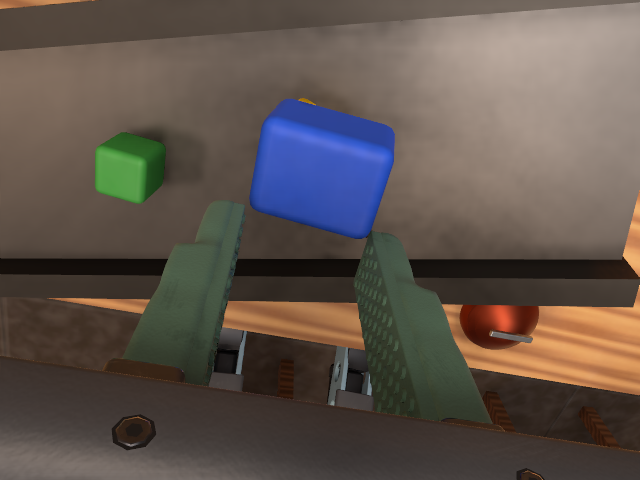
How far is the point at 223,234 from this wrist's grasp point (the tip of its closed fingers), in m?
0.033

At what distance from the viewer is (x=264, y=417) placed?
6.2 centimetres

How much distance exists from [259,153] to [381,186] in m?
0.035

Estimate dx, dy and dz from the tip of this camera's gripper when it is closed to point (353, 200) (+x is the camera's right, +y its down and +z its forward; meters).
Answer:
(0.015, -0.013, -0.015)

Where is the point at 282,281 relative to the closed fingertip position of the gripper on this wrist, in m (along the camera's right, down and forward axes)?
(-0.016, 0.023, 0.132)

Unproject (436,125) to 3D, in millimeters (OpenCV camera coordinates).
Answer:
(59, -58, 248)

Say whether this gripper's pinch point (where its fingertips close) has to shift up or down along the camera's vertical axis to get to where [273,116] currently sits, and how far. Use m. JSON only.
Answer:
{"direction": "up", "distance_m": 0.035}

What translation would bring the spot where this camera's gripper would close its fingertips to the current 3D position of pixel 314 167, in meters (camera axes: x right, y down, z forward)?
(0.004, -0.021, -0.018)

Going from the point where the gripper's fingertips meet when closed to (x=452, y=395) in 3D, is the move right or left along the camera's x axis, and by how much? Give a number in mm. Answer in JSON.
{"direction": "right", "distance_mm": 31}

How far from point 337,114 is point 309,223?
0.113ft

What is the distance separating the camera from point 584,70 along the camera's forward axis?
0.226m

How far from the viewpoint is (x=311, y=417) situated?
0.064m

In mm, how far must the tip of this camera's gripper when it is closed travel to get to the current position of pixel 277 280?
135

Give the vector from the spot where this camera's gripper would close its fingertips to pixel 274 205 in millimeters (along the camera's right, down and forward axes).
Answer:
(-8, -11, -11)

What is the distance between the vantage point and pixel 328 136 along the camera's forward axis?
0.131 m

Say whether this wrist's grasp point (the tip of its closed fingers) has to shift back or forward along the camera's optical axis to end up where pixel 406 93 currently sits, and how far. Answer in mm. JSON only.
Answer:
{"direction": "forward", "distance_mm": 89}

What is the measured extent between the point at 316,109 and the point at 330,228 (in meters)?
0.036

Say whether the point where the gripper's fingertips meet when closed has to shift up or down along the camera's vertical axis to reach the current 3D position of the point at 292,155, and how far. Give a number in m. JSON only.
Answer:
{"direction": "up", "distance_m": 0.025}

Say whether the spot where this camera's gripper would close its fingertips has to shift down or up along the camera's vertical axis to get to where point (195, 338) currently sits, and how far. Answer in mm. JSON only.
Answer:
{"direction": "down", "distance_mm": 17}

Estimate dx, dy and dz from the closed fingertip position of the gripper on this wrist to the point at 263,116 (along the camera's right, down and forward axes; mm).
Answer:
(-24, -67, 105)
